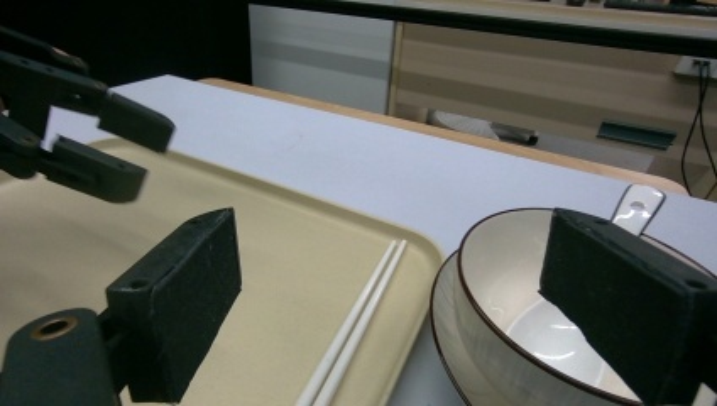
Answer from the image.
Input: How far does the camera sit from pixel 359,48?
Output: Approx. 145.0cm
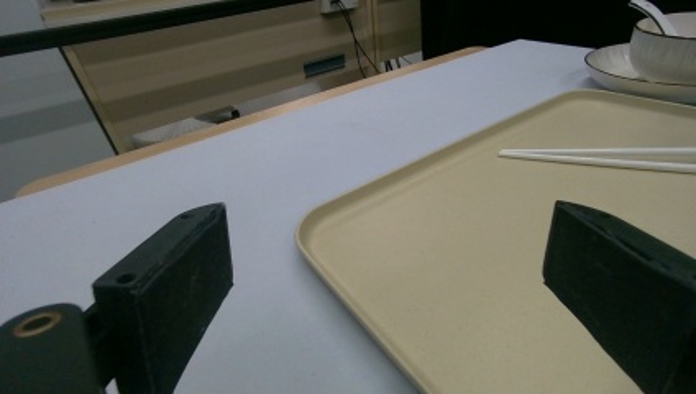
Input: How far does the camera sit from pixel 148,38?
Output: Approx. 115.8cm
